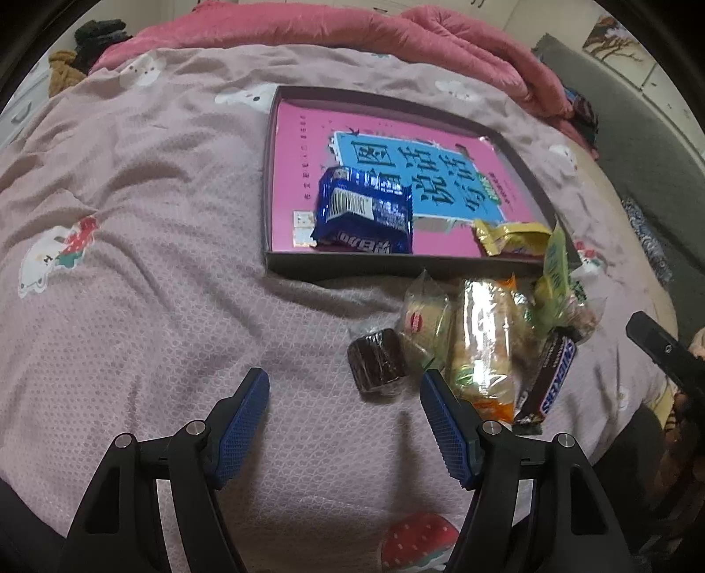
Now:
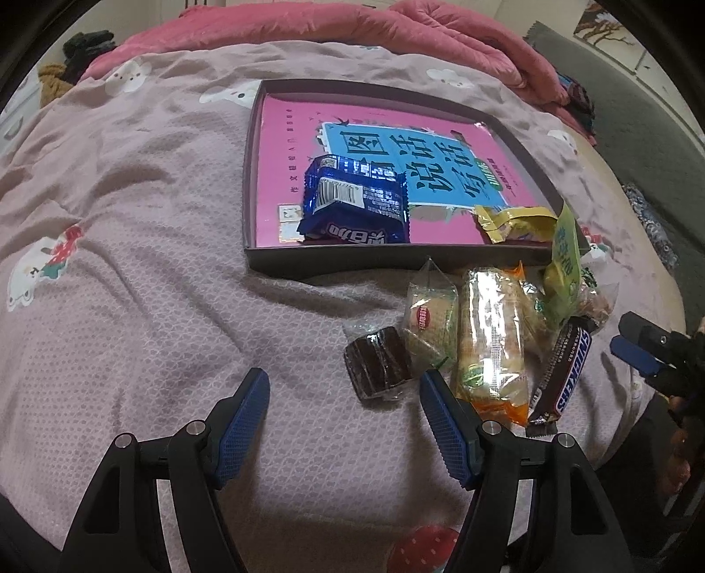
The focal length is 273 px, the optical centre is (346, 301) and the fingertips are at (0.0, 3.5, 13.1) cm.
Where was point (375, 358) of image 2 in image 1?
[372, 357]
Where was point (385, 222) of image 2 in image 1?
[391, 233]
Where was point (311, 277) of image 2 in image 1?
[323, 280]
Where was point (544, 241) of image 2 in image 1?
[537, 255]
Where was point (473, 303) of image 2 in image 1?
[467, 310]
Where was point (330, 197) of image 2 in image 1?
[343, 207]
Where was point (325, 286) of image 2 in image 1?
[335, 289]
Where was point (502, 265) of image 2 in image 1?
[496, 276]
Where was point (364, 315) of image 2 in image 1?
[368, 317]
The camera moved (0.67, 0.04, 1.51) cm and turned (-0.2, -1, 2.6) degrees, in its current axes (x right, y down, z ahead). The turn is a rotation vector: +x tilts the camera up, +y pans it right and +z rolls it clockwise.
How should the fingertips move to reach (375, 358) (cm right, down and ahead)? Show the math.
Match in image 1: (372, 357)
Lens distortion: small
Without the rotation = (372, 357) rotated by (0.2, 1, -2.6) degrees = (379, 355)
Parallax in x = 379 − 375 = 4 px, too small to triangulate
Estimated depth ≈ 12.0 cm
Right of the camera = (x − centre x) × depth / focal length = (375 − 346) × 12.0 / 273 = 1.3 cm
Down from the camera = (y − centre y) × depth / focal length = (358 − 301) × 12.0 / 273 = 2.5 cm
Offset = (right, down, depth) − fingertips = (1.3, 2.5, 12.0) − (0.0, 3.5, 13.1) = (1.3, -1.0, -1.1) cm
Between the fingers? maybe
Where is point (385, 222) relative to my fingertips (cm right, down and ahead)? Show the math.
Match in image 1: (391, 233)
Lens distortion: small
Without the rotation = (391, 233) rotated by (0.2, 1, -2.6) degrees = (393, 230)
Parallax in x = 393 − 385 = 8 px, too small to triangulate
Estimated depth ≈ 15.0 cm
Right of the camera ≈ 2.2 cm
Down from the camera ≈ -4.5 cm
Offset = (right, down, depth) − fingertips = (2.2, -4.5, 15.0) − (0.0, 3.5, 13.1) = (2.2, -8.0, 1.9) cm
Between the fingers? no
